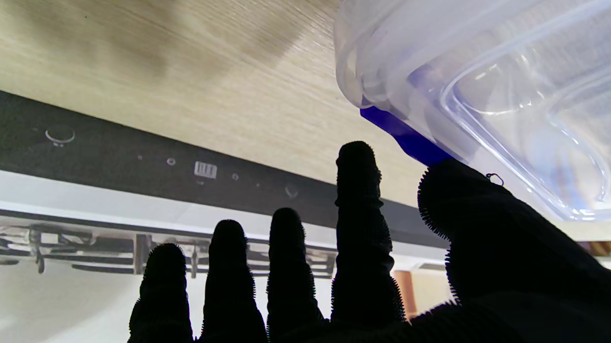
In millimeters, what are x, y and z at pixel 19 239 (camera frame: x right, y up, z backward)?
(-237, -57, -228)

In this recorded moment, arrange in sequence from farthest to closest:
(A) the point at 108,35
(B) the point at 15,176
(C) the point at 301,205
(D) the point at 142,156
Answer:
(C) the point at 301,205 > (D) the point at 142,156 > (B) the point at 15,176 > (A) the point at 108,35

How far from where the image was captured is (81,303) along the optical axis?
0.791ft

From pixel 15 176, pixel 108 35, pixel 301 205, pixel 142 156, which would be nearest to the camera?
pixel 108 35

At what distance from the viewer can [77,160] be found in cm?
26.5

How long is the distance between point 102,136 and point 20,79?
0.251ft

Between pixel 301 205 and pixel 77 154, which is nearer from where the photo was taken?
pixel 77 154

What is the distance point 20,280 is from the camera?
22.3cm

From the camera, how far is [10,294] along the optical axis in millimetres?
218

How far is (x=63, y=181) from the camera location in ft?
0.837

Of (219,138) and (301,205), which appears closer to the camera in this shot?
(219,138)

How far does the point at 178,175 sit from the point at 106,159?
6.9cm

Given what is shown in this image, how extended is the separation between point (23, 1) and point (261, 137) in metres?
0.186

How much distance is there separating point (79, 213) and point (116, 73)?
142mm

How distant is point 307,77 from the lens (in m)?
0.184

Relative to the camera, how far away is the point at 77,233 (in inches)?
9.90

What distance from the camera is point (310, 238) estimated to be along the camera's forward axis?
409mm

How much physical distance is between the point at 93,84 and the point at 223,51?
0.415 ft

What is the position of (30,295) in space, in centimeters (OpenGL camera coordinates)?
(-22.4, -10.1, -22.4)

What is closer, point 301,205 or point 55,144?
point 55,144

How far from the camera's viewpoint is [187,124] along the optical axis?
273 millimetres

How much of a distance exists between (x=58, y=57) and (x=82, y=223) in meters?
0.147

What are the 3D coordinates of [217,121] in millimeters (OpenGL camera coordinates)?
(-82, 47, -261)
